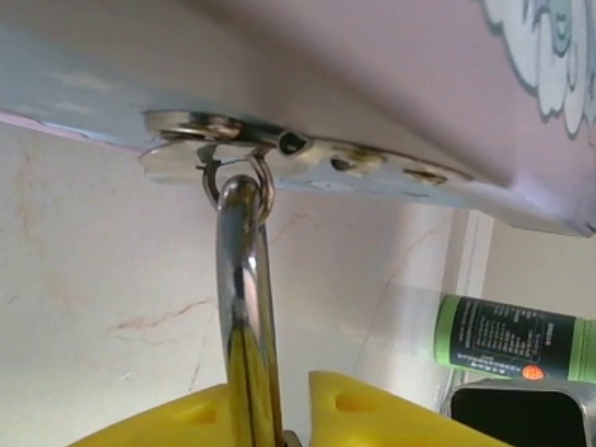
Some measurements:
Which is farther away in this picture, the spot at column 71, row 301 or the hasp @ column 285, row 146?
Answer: The spot at column 71, row 301
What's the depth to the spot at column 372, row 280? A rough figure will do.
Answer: 28 centimetres
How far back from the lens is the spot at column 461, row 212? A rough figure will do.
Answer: 44 centimetres
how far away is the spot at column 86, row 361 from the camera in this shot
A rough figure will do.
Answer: 12 centimetres
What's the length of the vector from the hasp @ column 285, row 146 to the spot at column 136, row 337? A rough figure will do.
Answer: 8 centimetres
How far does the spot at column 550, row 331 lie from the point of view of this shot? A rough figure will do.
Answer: 39 centimetres
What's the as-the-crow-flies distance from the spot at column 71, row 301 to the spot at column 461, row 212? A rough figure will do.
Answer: 36 centimetres
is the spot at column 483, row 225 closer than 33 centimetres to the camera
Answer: No
